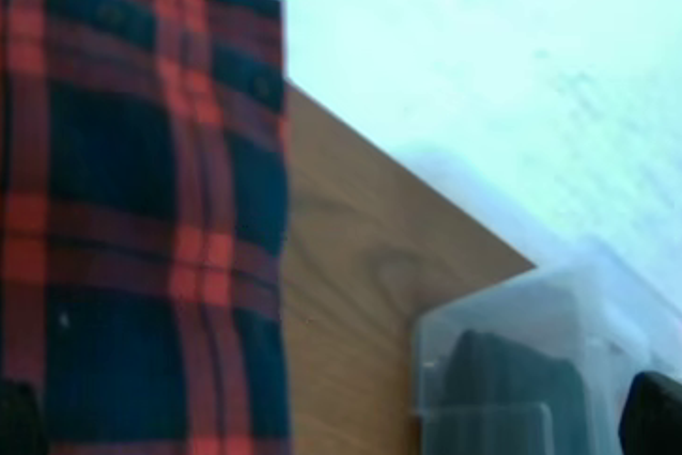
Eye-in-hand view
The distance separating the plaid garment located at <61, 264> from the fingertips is 5.3 in.
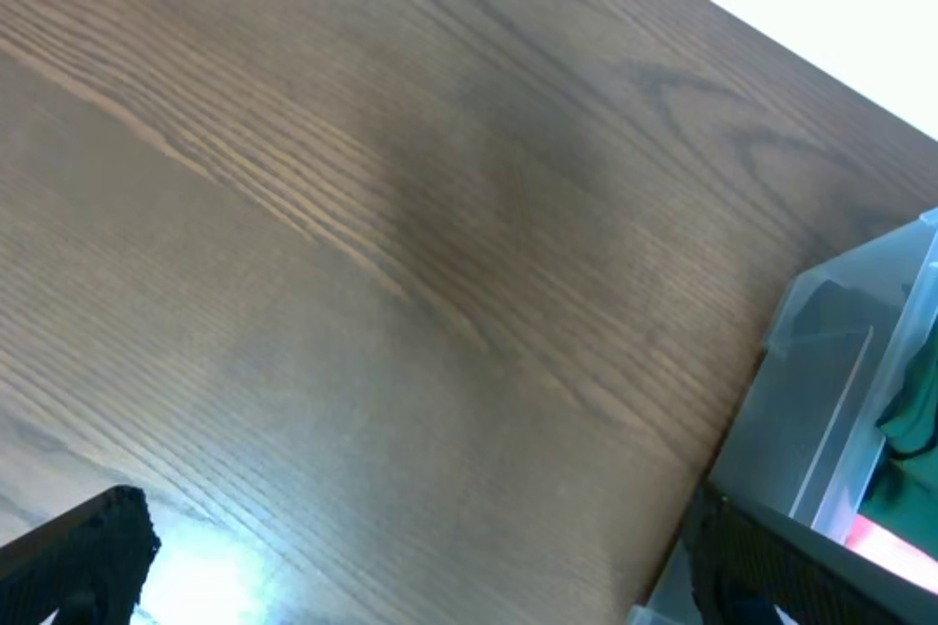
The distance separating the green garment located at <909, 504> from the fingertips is 12.1 in.
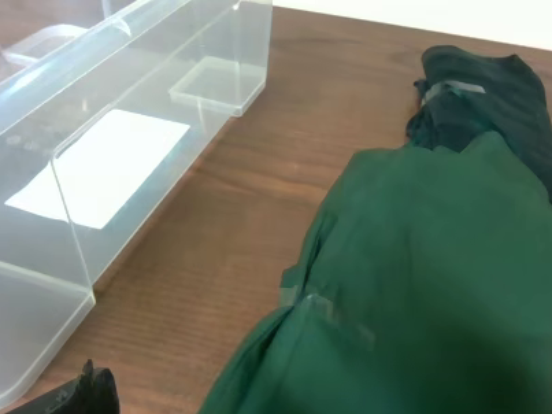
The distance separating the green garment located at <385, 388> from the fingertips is 4.1 in.
